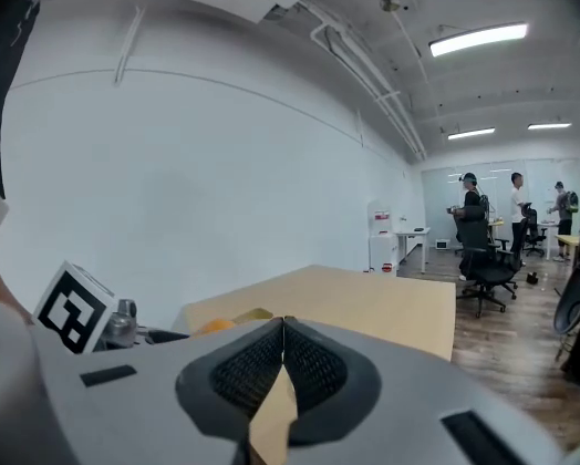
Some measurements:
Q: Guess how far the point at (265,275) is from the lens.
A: Roughly 1060 mm.
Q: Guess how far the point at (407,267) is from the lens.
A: Roughly 2778 mm.
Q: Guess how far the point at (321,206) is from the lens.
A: Roughly 1427 mm.
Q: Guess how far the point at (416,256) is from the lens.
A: Roughly 3361 mm.
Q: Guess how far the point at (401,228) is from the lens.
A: Roughly 3139 mm.
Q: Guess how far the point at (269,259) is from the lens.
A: Roughly 1084 mm.
